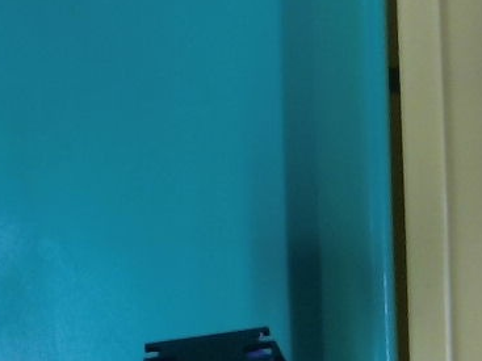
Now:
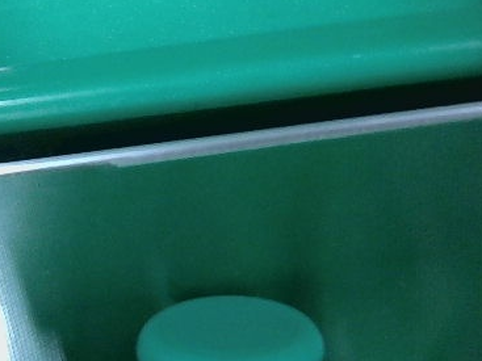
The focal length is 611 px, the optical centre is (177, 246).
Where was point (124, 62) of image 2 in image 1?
out of view
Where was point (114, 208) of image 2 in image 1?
out of view
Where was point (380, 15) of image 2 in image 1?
out of view
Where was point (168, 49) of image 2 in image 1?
out of view
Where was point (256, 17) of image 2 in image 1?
out of view
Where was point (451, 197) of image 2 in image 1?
out of view
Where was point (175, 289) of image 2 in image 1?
out of view
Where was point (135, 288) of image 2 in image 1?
out of view
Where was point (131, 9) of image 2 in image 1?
out of view
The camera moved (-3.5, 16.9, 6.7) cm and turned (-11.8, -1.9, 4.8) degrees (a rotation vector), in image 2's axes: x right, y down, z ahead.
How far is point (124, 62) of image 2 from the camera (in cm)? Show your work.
In image 1: out of view, so can't triangulate
Depth by eye ≈ 19.2 cm
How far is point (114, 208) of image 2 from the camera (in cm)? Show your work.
In image 1: out of view, so can't triangulate
Depth by eye ≈ 14.4 cm
